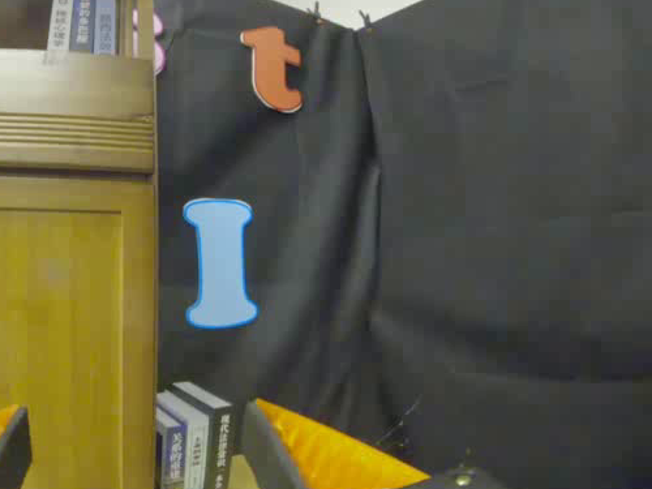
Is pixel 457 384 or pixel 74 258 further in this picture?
pixel 457 384

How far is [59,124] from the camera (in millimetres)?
320

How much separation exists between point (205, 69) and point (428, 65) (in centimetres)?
65.7

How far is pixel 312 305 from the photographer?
98.0 cm

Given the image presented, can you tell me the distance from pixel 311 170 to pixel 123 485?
882 mm

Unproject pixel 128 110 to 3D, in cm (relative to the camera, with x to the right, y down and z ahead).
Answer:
(-19.1, -15.9, 37.0)

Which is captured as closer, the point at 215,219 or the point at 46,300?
the point at 46,300

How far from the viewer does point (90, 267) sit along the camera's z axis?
332 millimetres

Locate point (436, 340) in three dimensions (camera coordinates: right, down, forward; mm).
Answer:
(285, 251, 979)

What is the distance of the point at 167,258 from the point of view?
780 millimetres

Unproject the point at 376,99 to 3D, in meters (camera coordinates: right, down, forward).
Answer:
(0.187, -0.482, 1.224)

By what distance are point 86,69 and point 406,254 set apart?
88.5cm

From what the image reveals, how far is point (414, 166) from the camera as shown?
1.11 metres

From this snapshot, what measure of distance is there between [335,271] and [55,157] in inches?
31.37

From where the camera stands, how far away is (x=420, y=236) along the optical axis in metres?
1.06

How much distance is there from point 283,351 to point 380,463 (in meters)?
0.85

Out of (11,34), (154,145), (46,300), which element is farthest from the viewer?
(11,34)

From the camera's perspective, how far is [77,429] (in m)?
0.32

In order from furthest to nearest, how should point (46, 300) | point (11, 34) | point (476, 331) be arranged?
point (476, 331), point (11, 34), point (46, 300)

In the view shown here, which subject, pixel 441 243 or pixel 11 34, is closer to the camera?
pixel 11 34

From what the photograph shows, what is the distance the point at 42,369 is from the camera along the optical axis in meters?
0.30

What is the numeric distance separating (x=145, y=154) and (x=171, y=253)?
17.75 inches

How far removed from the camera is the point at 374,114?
3.992ft
